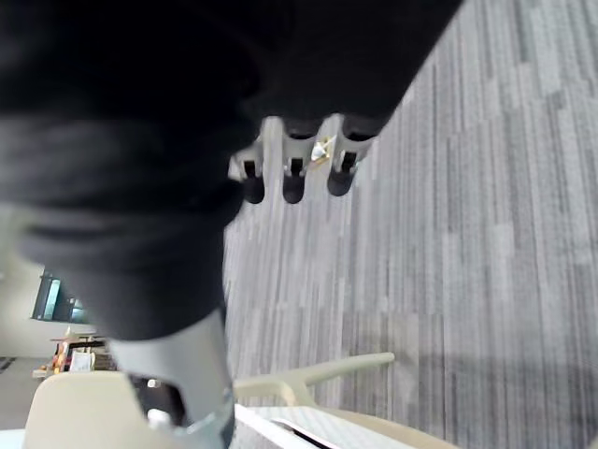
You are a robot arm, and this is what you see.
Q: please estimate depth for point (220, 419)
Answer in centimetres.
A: Roughly 9.3 cm.
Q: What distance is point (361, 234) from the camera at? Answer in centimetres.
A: Roughly 94.8 cm.
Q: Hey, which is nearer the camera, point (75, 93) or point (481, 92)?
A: Point (75, 93).
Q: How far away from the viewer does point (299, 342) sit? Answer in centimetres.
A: Roughly 106.4 cm.
